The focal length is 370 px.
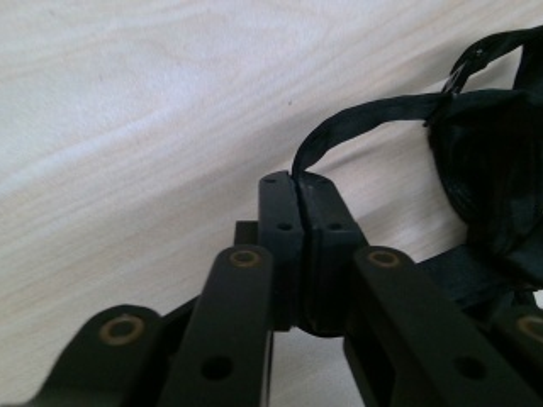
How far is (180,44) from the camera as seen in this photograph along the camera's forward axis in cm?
12.6

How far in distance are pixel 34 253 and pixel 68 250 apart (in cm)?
1.1

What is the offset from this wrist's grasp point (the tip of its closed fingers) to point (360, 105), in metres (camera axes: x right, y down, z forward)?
(0.021, -0.035, 0.011)

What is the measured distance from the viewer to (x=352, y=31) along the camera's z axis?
133mm

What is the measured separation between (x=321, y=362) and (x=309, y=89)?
9.5 cm

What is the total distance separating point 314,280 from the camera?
8.6 centimetres

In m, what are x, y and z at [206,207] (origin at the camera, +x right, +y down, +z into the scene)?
(-0.022, 0.001, 0.125)

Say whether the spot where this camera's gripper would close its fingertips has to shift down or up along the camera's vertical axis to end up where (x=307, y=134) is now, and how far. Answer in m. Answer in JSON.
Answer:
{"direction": "up", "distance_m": 0.026}

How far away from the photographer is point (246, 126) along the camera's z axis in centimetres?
12.8

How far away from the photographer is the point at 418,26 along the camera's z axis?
0.136m

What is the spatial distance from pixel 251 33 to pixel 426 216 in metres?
0.090

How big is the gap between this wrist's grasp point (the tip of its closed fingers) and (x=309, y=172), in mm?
18

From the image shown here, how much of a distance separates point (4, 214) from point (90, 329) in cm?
8.2

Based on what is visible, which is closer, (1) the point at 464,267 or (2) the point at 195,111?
(1) the point at 464,267

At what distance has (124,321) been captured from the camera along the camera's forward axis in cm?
6.3

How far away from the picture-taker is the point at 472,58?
12.6 centimetres

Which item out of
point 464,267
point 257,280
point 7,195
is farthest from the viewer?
point 7,195

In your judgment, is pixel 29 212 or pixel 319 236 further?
pixel 29 212

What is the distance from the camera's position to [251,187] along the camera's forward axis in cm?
12.7

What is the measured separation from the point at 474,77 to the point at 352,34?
49 mm

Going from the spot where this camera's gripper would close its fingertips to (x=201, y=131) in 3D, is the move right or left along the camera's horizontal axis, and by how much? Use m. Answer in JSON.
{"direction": "left", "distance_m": 0.033}

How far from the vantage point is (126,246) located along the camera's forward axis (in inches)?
4.78

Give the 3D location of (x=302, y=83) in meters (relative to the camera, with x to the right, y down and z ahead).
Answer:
(0.011, -0.042, 0.130)

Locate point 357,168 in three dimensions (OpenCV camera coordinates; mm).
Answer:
(30, -12, 131)

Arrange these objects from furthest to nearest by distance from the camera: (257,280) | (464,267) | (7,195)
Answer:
(7,195) → (464,267) → (257,280)

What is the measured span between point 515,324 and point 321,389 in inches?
3.24

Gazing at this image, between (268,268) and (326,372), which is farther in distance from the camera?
(326,372)
